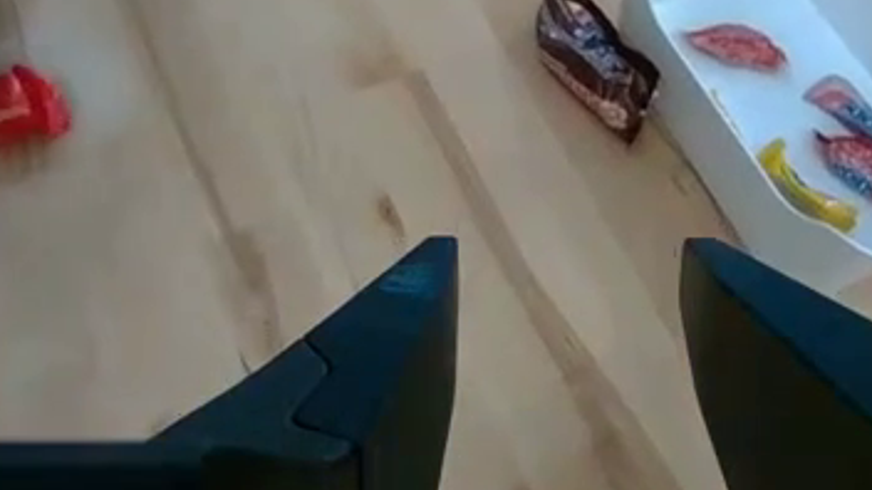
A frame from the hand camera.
Input: What sign is the brown bar's horizontal offset from centre if rightward counts as positive, positive or negative?
Output: Positive.
Input: Moving the brown bar away from the photo's centre by pushing: which side is the pusher on, right or left?
Output: Left.
